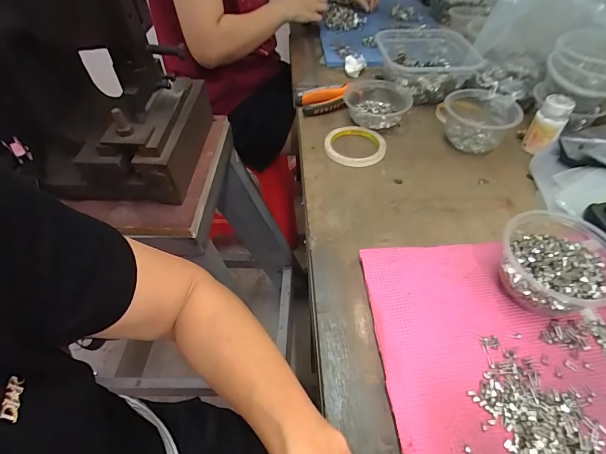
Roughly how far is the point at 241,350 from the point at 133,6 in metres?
0.422

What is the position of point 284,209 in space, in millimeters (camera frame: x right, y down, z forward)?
(-70, -67, 1403)

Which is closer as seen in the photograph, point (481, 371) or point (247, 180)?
point (481, 371)

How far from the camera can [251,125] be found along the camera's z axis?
1.150m

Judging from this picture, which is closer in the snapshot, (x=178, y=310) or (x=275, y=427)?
(x=275, y=427)

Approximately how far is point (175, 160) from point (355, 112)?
0.337m

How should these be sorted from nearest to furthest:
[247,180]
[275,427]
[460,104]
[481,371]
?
[275,427], [481,371], [460,104], [247,180]

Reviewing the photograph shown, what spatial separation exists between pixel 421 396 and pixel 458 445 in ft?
0.148

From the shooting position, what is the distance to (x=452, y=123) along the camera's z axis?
22.54 inches

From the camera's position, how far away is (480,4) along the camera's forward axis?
3.048 feet

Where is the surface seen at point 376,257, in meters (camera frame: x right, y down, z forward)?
(0.087, 0.036, 0.411)

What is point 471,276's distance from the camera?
15.15 inches

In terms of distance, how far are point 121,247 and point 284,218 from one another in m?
1.129

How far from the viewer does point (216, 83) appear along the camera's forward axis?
0.887m

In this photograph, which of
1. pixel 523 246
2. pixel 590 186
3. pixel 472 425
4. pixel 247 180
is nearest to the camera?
pixel 472 425

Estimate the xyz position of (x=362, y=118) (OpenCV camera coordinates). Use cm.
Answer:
(10.1, -18.3, 59.9)

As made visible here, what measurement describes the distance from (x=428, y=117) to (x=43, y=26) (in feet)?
1.825

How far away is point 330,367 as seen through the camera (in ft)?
1.104

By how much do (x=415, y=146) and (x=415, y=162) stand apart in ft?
0.138

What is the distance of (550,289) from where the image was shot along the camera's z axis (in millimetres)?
330

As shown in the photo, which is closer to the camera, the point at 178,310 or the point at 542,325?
the point at 178,310

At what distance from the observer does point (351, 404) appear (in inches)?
12.33

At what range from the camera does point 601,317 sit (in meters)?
0.343
